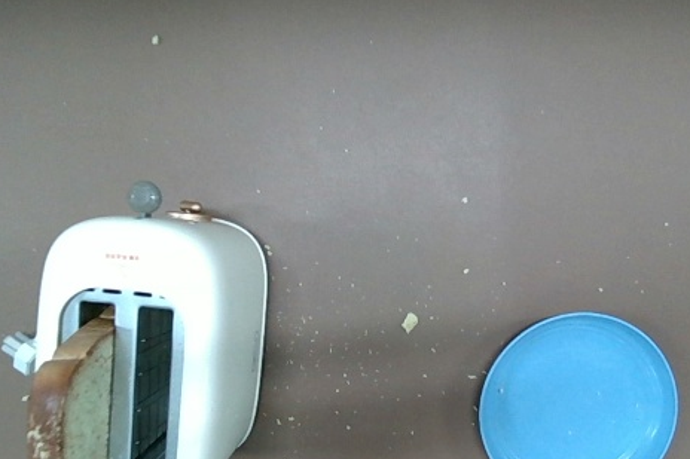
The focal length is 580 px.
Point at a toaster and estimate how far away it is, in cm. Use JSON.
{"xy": [179, 275], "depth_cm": 40.2}
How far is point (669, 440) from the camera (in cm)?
56.5
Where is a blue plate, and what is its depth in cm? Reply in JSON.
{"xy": [577, 412], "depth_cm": 58.2}
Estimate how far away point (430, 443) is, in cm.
58.6
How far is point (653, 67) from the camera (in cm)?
55.5
